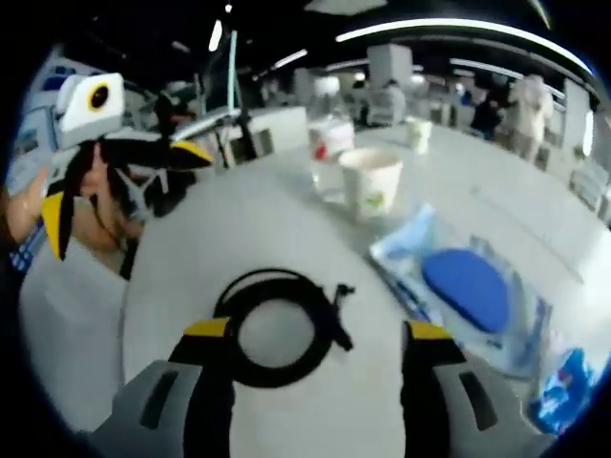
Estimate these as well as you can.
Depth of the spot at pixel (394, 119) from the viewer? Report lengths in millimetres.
about 2304 mm
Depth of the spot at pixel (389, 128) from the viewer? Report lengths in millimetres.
about 674 mm
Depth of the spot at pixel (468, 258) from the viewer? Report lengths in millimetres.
about 166 mm
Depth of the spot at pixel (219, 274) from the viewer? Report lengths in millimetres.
about 213 mm
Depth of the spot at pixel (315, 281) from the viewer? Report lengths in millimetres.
about 193 mm
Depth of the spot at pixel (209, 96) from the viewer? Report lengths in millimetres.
about 509 mm
